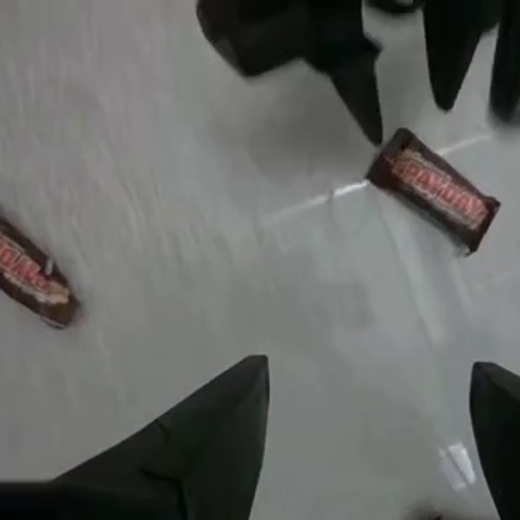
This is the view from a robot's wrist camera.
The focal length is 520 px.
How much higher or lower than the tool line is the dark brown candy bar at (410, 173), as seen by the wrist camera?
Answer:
Up 9mm
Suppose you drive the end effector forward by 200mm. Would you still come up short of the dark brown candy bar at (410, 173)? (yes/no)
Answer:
Yes
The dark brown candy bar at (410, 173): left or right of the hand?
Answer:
Right
